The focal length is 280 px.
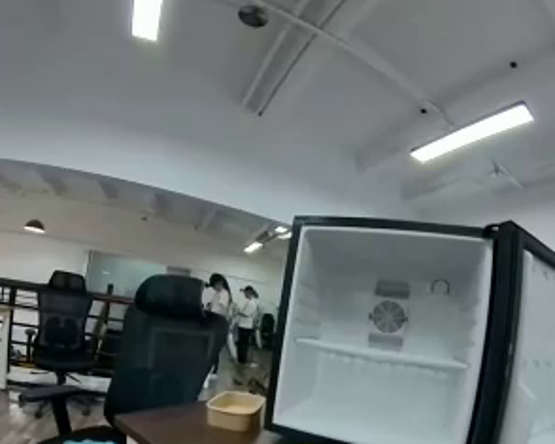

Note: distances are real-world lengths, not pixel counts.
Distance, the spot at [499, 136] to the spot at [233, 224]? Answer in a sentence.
The distance of the spot at [499, 136] from the spot at [233, 224] is about 14.1 ft.
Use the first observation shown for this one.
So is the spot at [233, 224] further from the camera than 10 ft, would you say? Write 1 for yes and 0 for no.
1
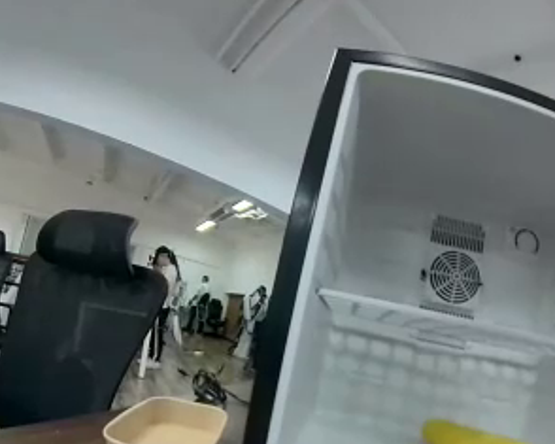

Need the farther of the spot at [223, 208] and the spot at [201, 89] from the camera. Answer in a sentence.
Between the spot at [223, 208] and the spot at [201, 89], the one lying at greater depth is the spot at [223, 208].
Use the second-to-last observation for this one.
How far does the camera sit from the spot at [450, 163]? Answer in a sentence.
The distance between the lens and the spot at [450, 163] is 11.6 ft.
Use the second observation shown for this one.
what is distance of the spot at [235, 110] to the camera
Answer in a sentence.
Relative to the camera, the spot at [235, 110] sits at a depth of 11.1 ft.
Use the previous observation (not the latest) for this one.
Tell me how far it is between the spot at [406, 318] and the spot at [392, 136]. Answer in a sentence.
Measured in 3D, the distance from the spot at [406, 318] to the spot at [392, 136] is 11.5 ft.
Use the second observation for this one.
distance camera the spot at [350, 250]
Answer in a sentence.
Measured from the camera, the spot at [350, 250] is 1.4 ft away.
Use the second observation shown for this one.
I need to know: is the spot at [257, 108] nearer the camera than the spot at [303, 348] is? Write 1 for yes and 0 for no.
0
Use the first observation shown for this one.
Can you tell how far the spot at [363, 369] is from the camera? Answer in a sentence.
The camera is separated from the spot at [363, 369] by 2.1 ft.
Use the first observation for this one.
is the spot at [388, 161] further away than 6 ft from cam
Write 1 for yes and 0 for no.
1
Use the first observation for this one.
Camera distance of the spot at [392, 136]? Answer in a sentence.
Looking through the camera, the spot at [392, 136] is about 12.0 ft away.
